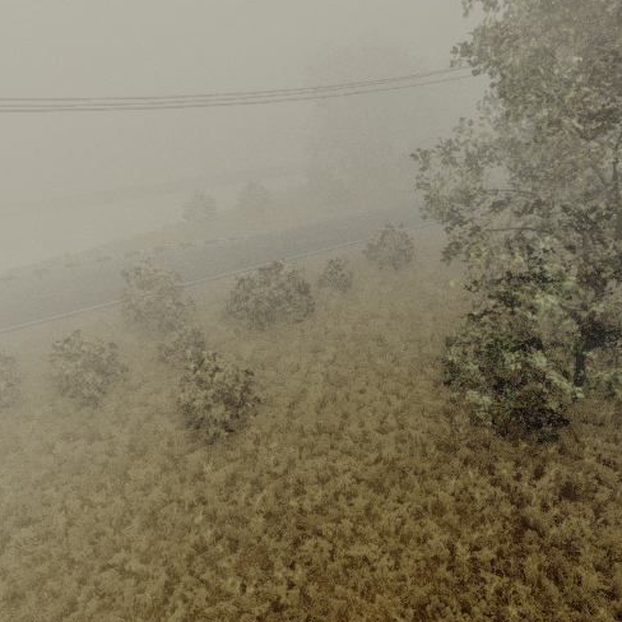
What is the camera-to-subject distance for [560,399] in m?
14.8

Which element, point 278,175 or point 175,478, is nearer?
point 175,478

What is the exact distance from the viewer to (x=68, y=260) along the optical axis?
3303 centimetres

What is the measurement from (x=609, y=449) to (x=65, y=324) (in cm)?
2589

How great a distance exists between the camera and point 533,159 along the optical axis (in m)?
13.7

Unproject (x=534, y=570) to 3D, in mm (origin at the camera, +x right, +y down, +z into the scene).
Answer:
(5517, 6372, 9809)

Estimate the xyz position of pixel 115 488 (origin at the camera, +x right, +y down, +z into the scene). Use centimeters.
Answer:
(-625, 570, 1338)

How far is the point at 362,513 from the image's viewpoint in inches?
452

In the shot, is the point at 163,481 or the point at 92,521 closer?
the point at 92,521

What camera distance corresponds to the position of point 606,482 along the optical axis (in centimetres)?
1157

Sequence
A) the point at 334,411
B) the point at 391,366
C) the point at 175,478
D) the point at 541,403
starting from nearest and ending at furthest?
the point at 541,403 → the point at 175,478 → the point at 334,411 → the point at 391,366

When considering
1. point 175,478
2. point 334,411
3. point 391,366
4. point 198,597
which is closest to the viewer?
point 198,597

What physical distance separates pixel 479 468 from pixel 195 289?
19838mm

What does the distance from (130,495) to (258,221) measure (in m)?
30.5

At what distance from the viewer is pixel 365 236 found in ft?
108

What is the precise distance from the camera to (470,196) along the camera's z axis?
13.8 m

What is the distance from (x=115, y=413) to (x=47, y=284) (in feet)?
55.8

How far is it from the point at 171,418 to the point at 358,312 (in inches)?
410

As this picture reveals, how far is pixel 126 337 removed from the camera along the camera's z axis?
2120 cm

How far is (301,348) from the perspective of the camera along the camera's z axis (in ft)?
61.9

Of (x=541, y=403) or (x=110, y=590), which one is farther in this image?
(x=541, y=403)

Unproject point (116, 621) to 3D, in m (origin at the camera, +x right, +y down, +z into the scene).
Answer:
(-4.50, 7.22, 9.71)
